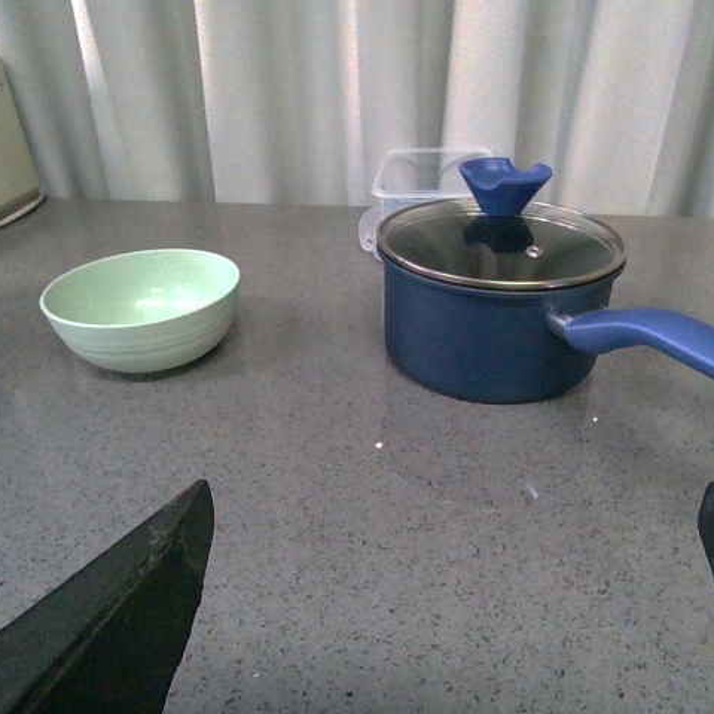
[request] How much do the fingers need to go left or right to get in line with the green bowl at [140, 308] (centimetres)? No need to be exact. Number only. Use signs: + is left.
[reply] 21
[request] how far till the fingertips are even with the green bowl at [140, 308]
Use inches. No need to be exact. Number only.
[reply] 14
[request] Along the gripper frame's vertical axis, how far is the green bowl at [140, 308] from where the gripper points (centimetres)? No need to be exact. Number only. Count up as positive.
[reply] -13
